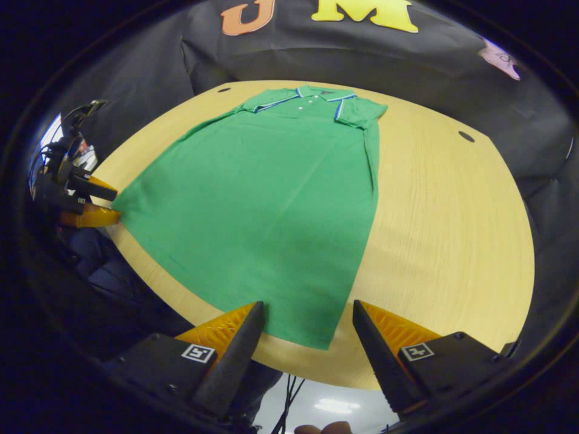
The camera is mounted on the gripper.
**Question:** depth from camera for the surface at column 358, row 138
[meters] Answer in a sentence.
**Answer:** The camera is separated from the surface at column 358, row 138 by 0.288 meters.

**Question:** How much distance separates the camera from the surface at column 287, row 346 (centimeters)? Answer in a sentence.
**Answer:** The range from the camera to the surface at column 287, row 346 is 12.7 centimeters.

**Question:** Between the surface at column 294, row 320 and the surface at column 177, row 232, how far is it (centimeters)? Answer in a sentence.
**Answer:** The surface at column 177, row 232 and the surface at column 294, row 320 sit about 17.4 centimeters from each other.

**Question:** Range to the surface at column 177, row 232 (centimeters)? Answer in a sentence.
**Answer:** The range from the camera to the surface at column 177, row 232 is 20.7 centimeters.

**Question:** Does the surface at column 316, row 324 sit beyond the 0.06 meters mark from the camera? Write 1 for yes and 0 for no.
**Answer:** 1

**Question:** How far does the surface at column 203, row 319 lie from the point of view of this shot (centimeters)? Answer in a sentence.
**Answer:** Measured from the camera, the surface at column 203, row 319 is 14.6 centimeters away.

